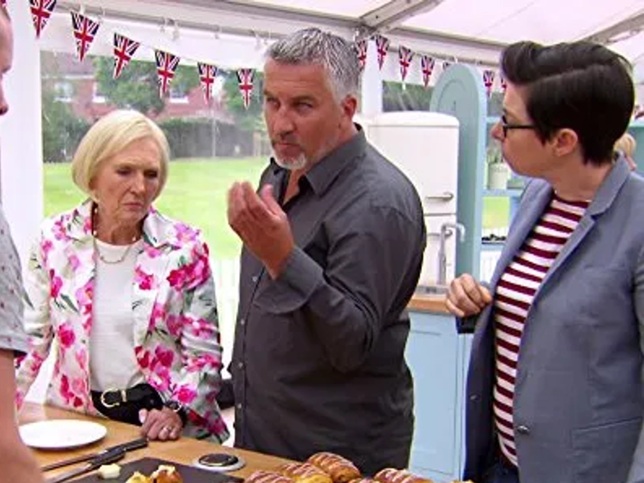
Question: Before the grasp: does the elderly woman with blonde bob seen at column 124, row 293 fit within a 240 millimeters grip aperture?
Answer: no

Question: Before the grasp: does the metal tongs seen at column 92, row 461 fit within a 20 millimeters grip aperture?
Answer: no

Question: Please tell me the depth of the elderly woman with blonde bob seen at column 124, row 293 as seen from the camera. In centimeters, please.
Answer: Maybe 363.7 centimeters.

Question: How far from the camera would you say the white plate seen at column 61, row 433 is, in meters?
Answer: It's 3.424 meters away.

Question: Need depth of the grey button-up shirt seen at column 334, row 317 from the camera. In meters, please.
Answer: It's 3.189 meters away.

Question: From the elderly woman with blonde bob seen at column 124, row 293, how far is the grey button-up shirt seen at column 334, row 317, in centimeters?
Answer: roughly 65.6 centimeters

